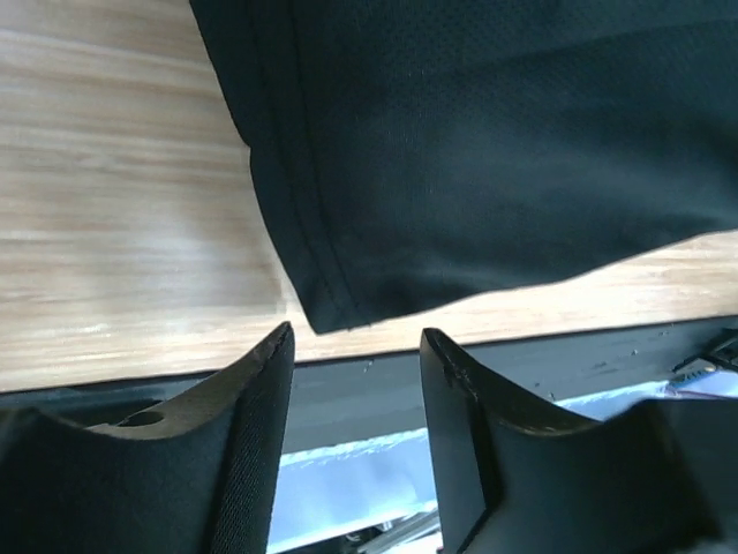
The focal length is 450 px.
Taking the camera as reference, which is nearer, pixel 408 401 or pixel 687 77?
pixel 687 77

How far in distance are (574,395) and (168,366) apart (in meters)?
0.329

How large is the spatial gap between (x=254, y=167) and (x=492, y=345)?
0.171m

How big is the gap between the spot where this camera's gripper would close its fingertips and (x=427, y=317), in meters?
0.048

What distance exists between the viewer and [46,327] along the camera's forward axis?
12.6 centimetres

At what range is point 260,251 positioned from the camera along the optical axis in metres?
0.126

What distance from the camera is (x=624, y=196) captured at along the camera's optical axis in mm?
155

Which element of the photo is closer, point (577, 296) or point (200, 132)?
point (200, 132)

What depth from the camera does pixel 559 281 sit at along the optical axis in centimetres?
19.3

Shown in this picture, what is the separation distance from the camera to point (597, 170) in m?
0.137

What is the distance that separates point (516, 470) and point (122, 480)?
49 mm

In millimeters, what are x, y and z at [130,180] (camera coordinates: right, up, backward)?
(-51, 21, -96)

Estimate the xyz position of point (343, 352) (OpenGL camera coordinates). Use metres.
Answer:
(-0.011, -0.031, -0.192)

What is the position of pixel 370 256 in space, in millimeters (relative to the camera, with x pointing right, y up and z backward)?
(0, 7, -142)

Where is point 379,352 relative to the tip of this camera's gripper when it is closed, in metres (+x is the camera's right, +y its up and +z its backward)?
(0.008, -0.015, -0.054)

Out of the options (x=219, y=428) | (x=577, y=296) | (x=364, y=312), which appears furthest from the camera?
(x=577, y=296)

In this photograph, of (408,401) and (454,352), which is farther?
(408,401)

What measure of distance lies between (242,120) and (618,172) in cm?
11.5

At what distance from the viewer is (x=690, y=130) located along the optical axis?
0.449ft

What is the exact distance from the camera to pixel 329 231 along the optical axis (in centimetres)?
12.8

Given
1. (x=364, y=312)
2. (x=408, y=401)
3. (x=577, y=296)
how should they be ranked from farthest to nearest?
(x=408, y=401) > (x=577, y=296) > (x=364, y=312)

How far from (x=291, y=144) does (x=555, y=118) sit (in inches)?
2.66

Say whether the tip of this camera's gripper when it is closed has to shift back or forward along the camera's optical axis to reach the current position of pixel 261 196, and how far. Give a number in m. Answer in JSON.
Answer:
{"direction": "back", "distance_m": 0.038}

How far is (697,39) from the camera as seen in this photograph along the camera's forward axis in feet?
0.361

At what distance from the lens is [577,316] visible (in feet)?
0.794

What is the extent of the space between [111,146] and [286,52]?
0.039m

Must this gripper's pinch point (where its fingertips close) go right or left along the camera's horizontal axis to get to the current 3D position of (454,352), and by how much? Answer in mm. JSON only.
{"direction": "right", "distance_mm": 26}
